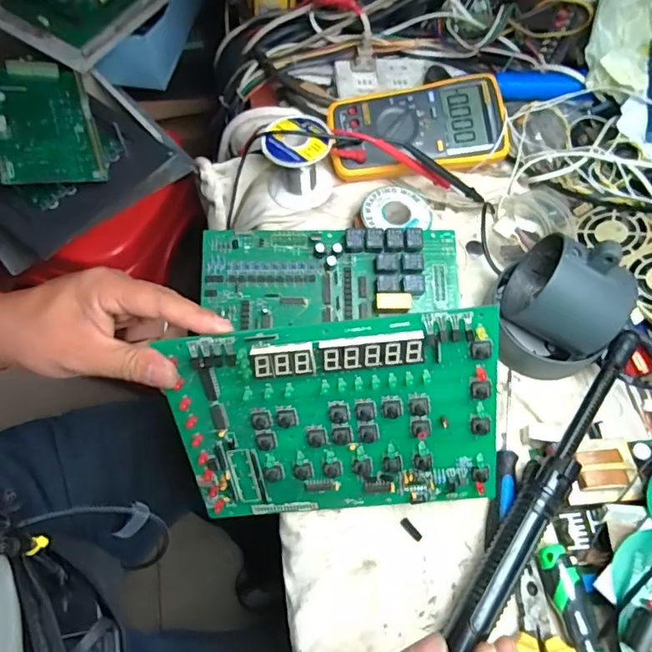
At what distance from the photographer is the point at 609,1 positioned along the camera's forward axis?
540 mm

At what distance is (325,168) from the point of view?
0.528 m

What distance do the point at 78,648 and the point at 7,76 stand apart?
67.2cm

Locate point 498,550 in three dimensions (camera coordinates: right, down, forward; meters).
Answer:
(0.121, 0.157, 0.359)

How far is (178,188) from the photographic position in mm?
782

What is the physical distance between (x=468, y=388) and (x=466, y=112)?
32.0 centimetres

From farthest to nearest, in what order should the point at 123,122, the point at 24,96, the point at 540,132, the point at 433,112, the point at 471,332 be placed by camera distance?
the point at 123,122 > the point at 24,96 > the point at 540,132 > the point at 433,112 > the point at 471,332

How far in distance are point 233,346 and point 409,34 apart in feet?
1.570

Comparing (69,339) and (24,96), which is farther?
(24,96)

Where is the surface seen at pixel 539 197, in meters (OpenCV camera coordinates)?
(0.211, -0.128, 0.509)

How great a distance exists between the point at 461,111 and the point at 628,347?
0.912 feet

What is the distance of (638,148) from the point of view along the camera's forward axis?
50.2cm

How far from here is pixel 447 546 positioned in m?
0.390

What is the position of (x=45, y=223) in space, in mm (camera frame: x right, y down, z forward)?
(-368, -135, 674)

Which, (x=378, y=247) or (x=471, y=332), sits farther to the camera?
(x=378, y=247)

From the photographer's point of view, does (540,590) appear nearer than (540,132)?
Yes

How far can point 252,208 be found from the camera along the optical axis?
52.9 centimetres

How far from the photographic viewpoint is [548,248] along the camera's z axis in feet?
1.449

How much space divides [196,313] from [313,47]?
0.430 meters

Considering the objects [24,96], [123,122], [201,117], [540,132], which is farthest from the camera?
[201,117]

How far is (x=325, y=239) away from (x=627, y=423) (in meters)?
0.308

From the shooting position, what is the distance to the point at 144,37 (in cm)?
75.0

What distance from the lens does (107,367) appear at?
1.046 feet
